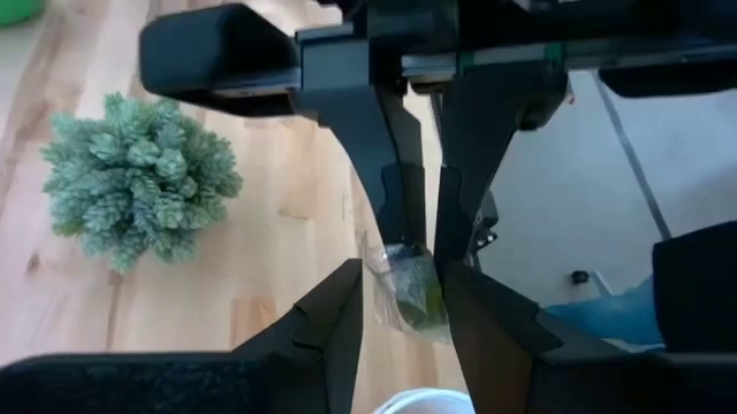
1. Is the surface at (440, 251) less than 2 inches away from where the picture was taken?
no
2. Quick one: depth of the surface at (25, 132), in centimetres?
38.3 centimetres
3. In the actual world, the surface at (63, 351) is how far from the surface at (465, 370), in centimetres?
37.0 centimetres
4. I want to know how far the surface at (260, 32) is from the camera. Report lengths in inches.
4.9 inches
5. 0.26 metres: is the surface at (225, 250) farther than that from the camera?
yes
